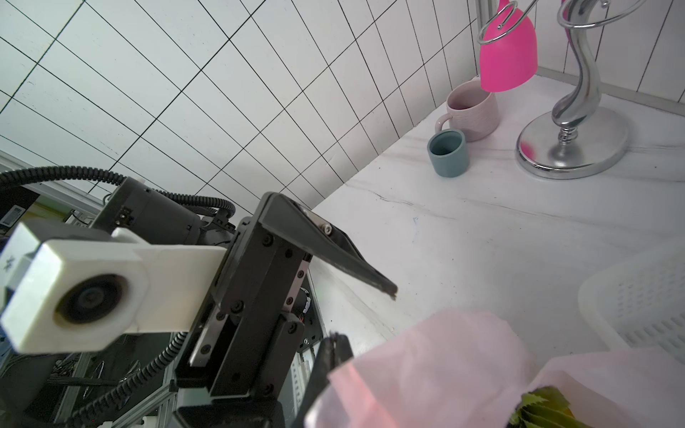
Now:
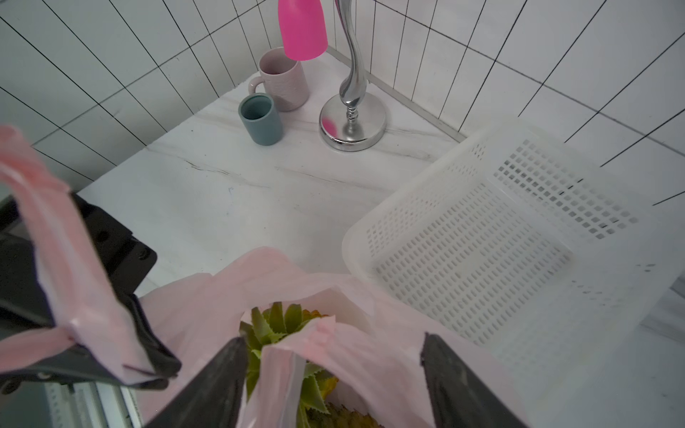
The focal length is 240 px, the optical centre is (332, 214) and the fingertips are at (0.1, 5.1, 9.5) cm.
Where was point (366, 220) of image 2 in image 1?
[617, 270]
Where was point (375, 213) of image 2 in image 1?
[634, 264]
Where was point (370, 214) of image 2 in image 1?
[624, 265]
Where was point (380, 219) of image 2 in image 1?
[642, 271]
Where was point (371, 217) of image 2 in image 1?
[625, 268]
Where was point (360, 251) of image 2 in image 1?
[604, 308]
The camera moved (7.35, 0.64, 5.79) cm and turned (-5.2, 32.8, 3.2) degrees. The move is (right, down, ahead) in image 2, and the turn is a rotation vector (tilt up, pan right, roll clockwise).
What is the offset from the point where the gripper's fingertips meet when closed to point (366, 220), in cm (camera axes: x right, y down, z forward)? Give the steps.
Same point in image 1: (617, 270)
Lens distortion: small
With the camera's turn undone = (617, 270) rotated by (5.2, -32.8, -3.2) degrees = (406, 225)
Shift in x = 406 - 366 = 40 px
Pixels from centre = 406 - 332 = 74 px
Depth = (focal length × move right - pixels from centre × move ahead) / shift = (240 × 7.35 - 74 × 5.79) / 40 = (1764 - 428.46) / 40 = 1335.54 / 40 = 33.4 cm
Right of the camera = (x - centre x) × depth / focal length = (366 - 332) × 33.4 / 240 = 4.7 cm
Down from the camera = (y - centre y) × depth / focal length = (220 - 214) × 33.4 / 240 = 0.8 cm
Offset = (right, down, depth) - fingertips = (4.7, 0.8, 33.4) - (0.1, 5.1, 9.5) = (4.6, -4.3, 23.9) cm
Is that point where the fingertips would close? no
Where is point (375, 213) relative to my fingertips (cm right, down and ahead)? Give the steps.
Same point in image 1: (634, 264)
Lens distortion: small
With the camera's turn undone = (634, 264) rotated by (5.2, -32.8, -3.2) degrees = (413, 220)
Shift in x = 413 - 375 = 38 px
Pixels from centre = 413 - 332 = 81 px
Depth = (focal length × move right - pixels from centre × move ahead) / shift = (240 × 7.35 - 81 × 5.79) / 38 = (1764 - 468.99) / 38 = 1295.01 / 38 = 34.1 cm
Right of the camera = (x - centre x) × depth / focal length = (375 - 332) × 34.1 / 240 = 6.1 cm
Down from the camera = (y - centre y) × depth / focal length = (213 - 214) × 34.1 / 240 = -0.1 cm
Offset = (right, down, depth) - fingertips = (6.1, -0.1, 34.1) - (0.1, 5.1, 9.5) = (6.0, -5.2, 24.6) cm
Is that point where the fingertips would close? no
